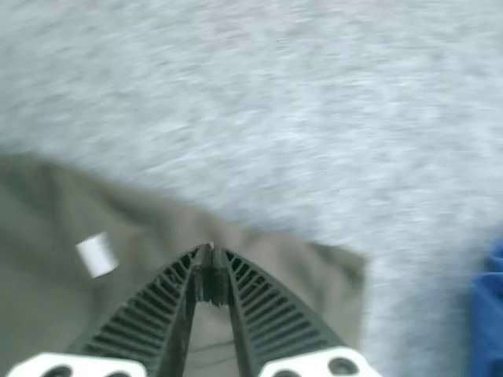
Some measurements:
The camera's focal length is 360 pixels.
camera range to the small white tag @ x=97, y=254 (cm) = 18
